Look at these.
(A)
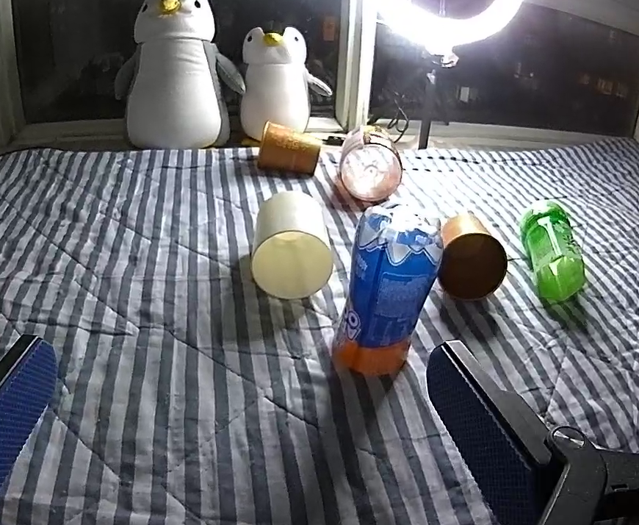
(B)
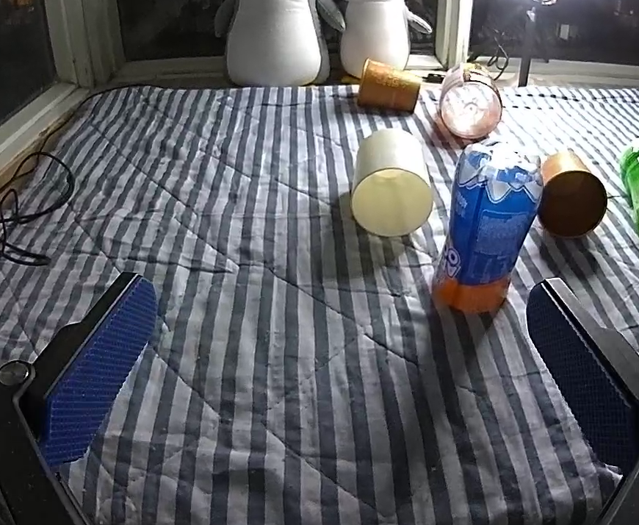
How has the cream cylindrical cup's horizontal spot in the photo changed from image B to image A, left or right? left
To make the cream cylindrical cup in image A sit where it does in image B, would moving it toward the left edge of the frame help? no
